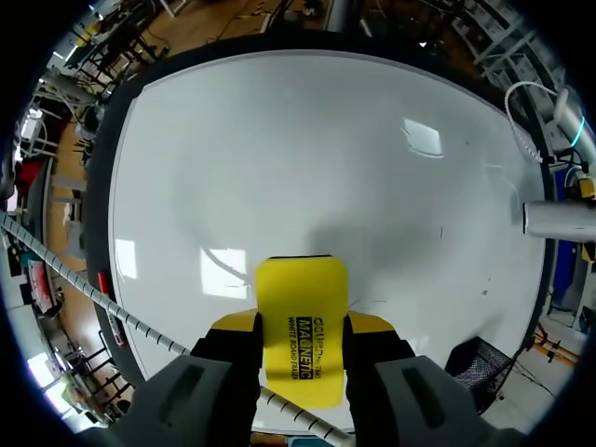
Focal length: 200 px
(1) Can you tell if the eraser at (300, 290) is more than 3 inches away from the camera? Return a boolean.
Solution: true
(2) Estimate depth: the surface at (395, 75). Answer in a sentence.
Solution: It's roughly 7.1 inches from the lens.
(3) How far from the camera would you say the surface at (310, 145) is? Tell me briefly.
Solution: Approximately 7.3 inches.
(4) In this picture, how far from the camera is the surface at (231, 227)? Tell me briefly.
Solution: Maybe 7.3 inches.
(5) I want to know how far the surface at (364, 105) is from the camera. Answer in a sentence.
Solution: It's about 7.2 inches away.
(6) Is the surface at (267, 240) less than 20 inches out from the lens? Return a boolean.
Solution: true
(7) The surface at (238, 218) is how far from the camera? Tell me briefly.
Solution: Roughly 7.3 inches from the viewpoint.
(8) The surface at (170, 188) is less than 20 inches from camera, true? Return a boolean.
Solution: true
